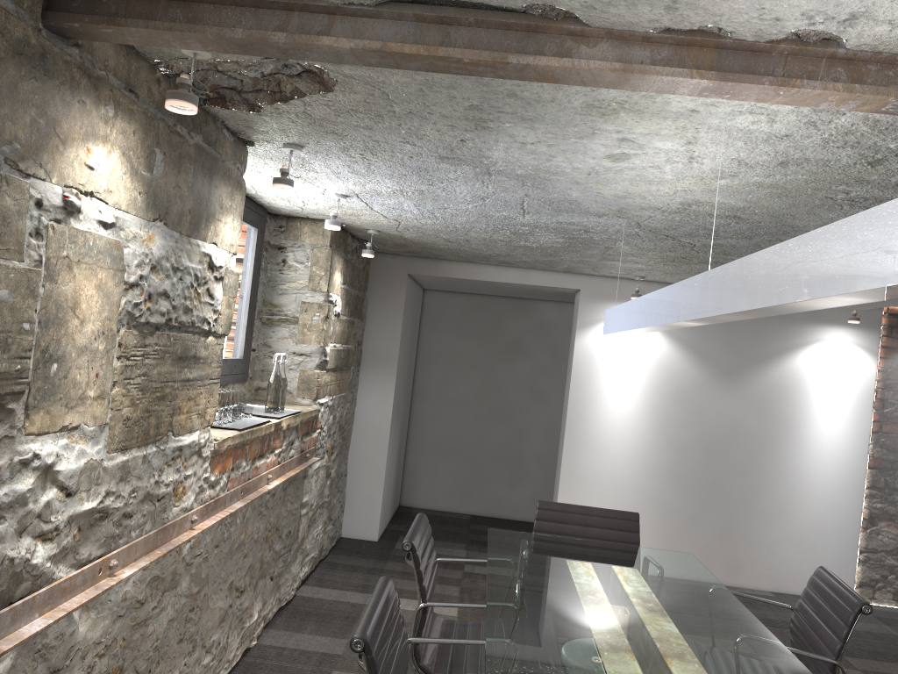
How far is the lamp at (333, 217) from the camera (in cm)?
365.5
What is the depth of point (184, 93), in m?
1.839
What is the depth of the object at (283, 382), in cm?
393.8
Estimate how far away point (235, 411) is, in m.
3.402
